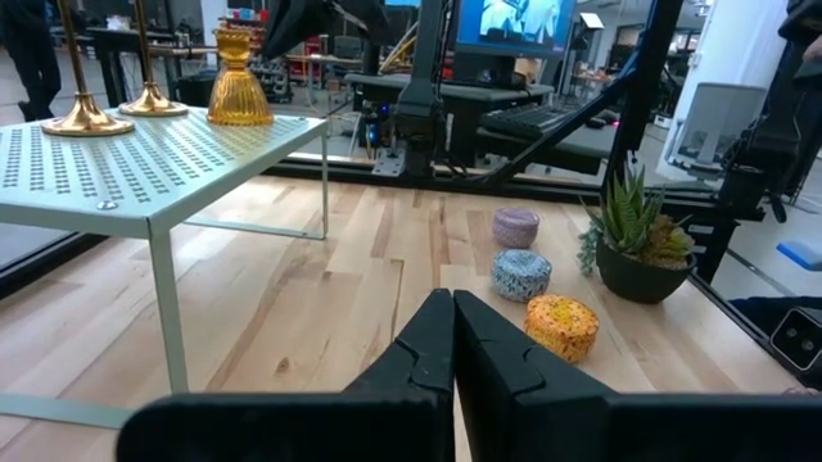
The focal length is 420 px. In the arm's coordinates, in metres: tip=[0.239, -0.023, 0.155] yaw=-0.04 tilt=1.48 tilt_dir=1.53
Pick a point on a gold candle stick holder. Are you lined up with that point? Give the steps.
Gold candle stick holder: pixel (86, 122)
Going straight down, the gripper lands: below the picture
Error right in the picture ≈ -0.310 m
Error up in the picture ≈ 0.288 m
Picture right, in the arm's axes = (cos(yaw), sin(yaw)) = (cos(-0.04), sin(-0.04)) = (0.999, -0.040)
Picture up, in the arm's axes = (-sin(yaw), cos(yaw)) = (0.040, 0.999)
Move = error right · picture right + error up · picture up = -0.310 · (0.999, -0.040) + 0.288 · (0.040, 0.999) = (-0.298, 0.300) m
New position = tip + move = (0.239, -0.023) + (-0.298, 0.300) = (-0.059, 0.277) m
Distance to move = √((-0.298)² + 0.300²) = 0.423 m
Lined up (within 0.02 m)? 0.423 ≥ 0.02, so no
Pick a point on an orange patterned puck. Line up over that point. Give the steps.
Orange patterned puck: pixel (560, 321)
Going straight down, the gripper lands: below the picture
Error right in the picture ≈ 0.127 m
Error up in the picture ≈ 0.204 m
Picture right, in the arm's axes = (cos(yaw), sin(yaw)) = (cos(-0.04), sin(-0.04)) = (0.999, -0.040)
Picture up, in the arm's axes = (-sin(yaw), cos(yaw)) = (0.040, 0.999)
Move = error right · picture right + error up · picture up = 0.127 · (0.999, -0.040) + 0.204 · (0.040, 0.999) = (0.135, 0.199) m
New position = tip + move = (0.239, -0.023) + (0.135, 0.199) = (0.374, 0.176) m
Distance to move = √(0.135² + 0.199²) = 0.240 m
Lined up already (within 0.02 m)? 0.240 ≥ 0.02, so no
